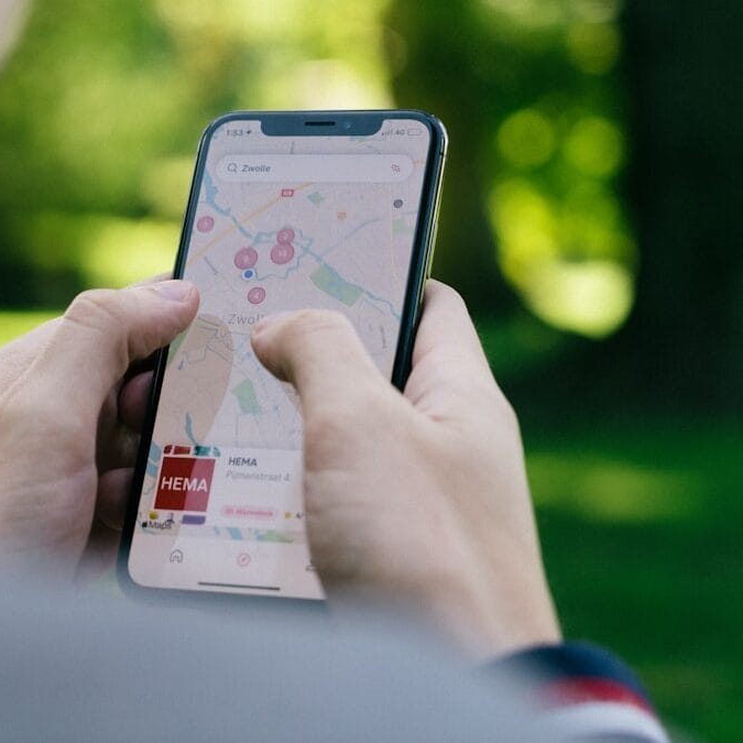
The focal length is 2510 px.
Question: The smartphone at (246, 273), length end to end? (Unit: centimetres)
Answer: 14.4

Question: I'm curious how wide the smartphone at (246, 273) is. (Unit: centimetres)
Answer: 7.0

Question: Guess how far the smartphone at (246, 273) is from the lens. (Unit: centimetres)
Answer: 71.1

